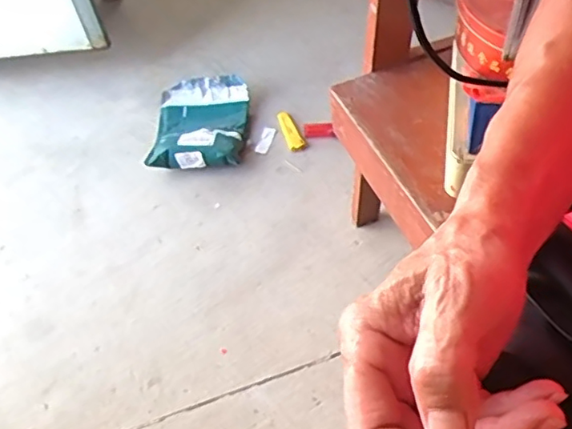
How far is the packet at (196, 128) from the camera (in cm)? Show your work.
Edges: (157, 124), (249, 123)
Actual size: about 20.2 cm
Size in the image = sqrt((249 - 157)^2 + (124 - 123)^2) = 92 px
Focal length: about 580 px
Distance = focal length * actual size / size in the image = 580 * 20.2 / 92 = 127.3 cm
